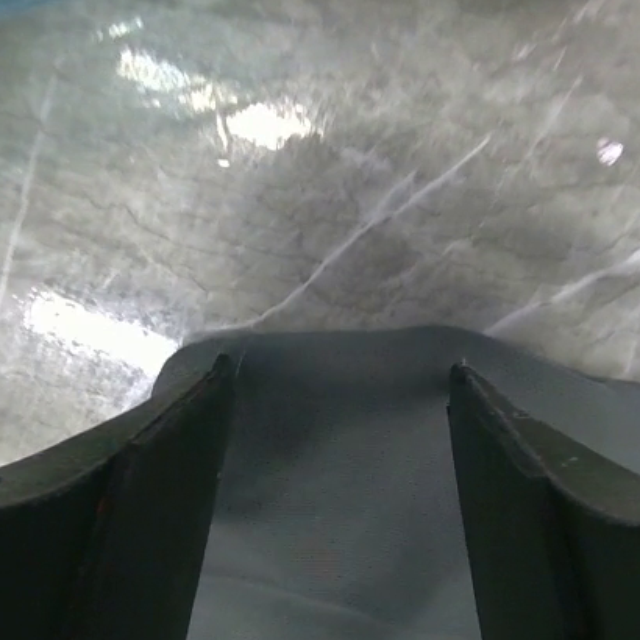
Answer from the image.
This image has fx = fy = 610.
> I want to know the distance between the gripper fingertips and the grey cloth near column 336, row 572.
6.8 cm.
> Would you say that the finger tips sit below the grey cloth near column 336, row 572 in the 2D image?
No.
